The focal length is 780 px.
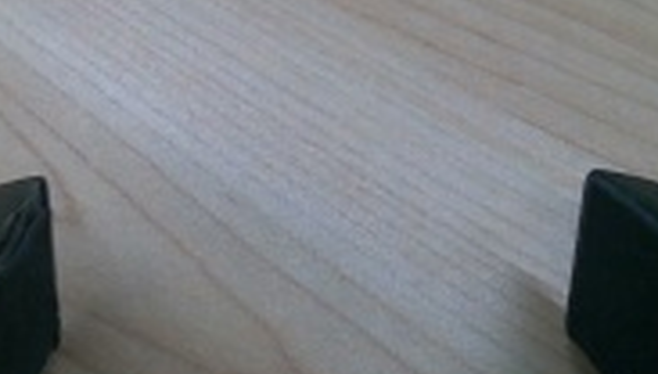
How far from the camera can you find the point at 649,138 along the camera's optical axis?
12.8 cm

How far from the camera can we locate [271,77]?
129 millimetres

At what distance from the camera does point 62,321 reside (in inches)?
4.24

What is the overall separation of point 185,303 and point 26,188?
3.3cm

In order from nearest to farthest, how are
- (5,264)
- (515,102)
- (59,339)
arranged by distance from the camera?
1. (5,264)
2. (59,339)
3. (515,102)

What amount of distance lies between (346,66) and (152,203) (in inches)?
1.56

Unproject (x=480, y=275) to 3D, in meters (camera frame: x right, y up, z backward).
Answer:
(0.021, -0.013, -0.116)

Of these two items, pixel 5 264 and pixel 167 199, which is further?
pixel 167 199

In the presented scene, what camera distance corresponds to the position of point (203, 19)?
0.437 feet

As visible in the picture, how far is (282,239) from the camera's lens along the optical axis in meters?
0.116

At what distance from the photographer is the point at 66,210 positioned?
11.5 centimetres

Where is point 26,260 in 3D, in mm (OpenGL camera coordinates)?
(-31, -8, -78)

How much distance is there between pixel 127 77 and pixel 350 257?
47 mm

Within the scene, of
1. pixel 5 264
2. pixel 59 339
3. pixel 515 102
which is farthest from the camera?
pixel 515 102

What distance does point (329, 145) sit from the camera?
124mm

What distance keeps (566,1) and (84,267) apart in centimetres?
9.3

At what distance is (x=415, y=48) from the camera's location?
0.437ft

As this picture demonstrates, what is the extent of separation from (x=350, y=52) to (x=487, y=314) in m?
0.048

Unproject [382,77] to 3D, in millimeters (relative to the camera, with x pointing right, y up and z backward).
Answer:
(9, 18, -130)

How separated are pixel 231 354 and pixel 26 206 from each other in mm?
39

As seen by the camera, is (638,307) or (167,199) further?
(167,199)

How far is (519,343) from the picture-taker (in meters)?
0.112

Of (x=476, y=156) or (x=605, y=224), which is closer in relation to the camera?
(x=605, y=224)
